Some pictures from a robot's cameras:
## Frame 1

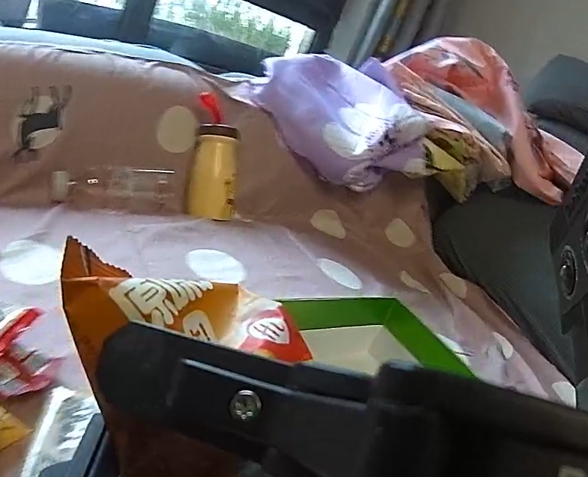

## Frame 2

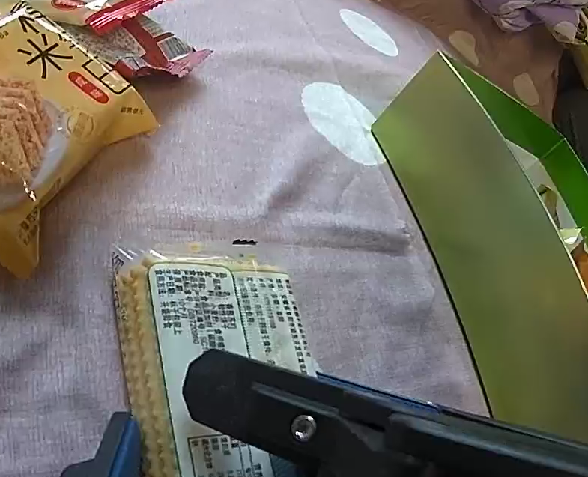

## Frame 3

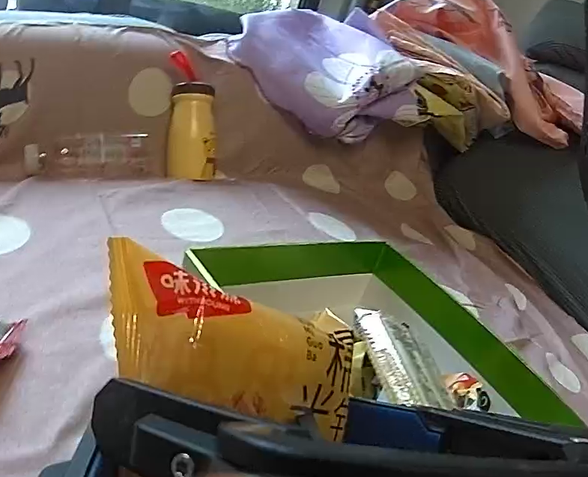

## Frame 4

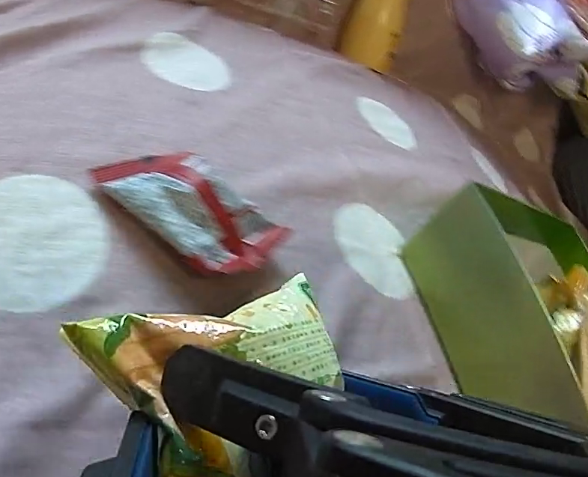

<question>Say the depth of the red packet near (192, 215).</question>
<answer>19.7 centimeters</answer>
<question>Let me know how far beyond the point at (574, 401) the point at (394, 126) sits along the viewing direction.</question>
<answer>24.5 centimeters</answer>
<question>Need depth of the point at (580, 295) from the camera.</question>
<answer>31.3 centimeters</answer>
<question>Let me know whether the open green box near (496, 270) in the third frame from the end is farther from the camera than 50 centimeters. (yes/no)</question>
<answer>No</answer>
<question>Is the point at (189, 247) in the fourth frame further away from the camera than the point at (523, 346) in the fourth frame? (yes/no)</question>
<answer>No</answer>
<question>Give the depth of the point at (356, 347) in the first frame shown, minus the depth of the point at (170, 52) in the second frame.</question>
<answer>25.2 centimeters</answer>
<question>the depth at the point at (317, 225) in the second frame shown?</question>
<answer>20.5 centimeters</answer>
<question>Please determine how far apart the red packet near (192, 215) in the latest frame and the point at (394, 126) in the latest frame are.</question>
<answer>29.3 centimeters</answer>
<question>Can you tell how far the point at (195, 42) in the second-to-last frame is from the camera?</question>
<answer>66.8 centimeters</answer>
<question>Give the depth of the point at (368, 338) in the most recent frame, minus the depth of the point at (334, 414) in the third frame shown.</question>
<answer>10.8 centimeters</answer>
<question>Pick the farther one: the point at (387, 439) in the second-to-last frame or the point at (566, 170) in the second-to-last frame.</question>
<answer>The point at (566, 170) in the second-to-last frame</answer>
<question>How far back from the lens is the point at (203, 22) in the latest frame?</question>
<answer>36.8 centimeters</answer>
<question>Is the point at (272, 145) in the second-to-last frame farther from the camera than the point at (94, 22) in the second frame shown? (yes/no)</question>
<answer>Yes</answer>
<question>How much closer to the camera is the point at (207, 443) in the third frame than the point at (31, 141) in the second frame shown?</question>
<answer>4.8 centimeters</answer>
